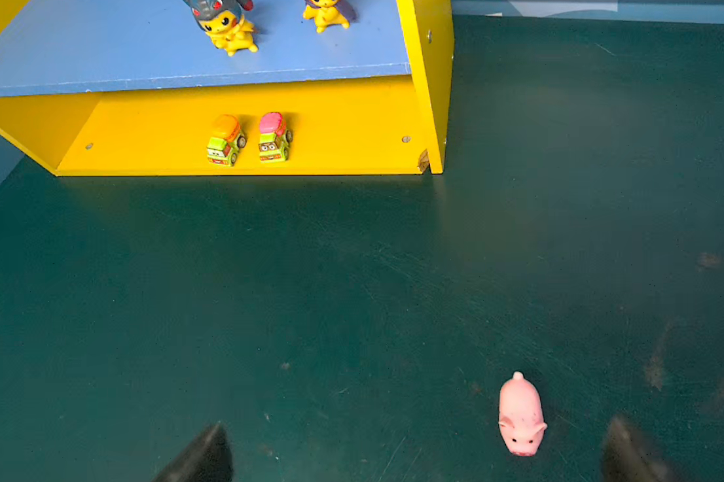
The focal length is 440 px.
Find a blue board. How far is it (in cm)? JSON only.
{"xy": [112, 36], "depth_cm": 46.5}
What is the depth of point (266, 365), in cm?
39.7
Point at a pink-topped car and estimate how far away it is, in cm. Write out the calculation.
Location: (276, 137)
Edges: (275, 112), (275, 161)
Size in the image = 161 - 112 = 49 px
Physical size ≈ 5.2 cm
Depth = focal length · physical size / size in the image = 440 · 5.2 / 49 = 46.7 cm
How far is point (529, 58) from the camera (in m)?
0.540
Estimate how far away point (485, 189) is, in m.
0.453
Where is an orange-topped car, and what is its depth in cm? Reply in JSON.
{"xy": [226, 140], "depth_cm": 50.3}
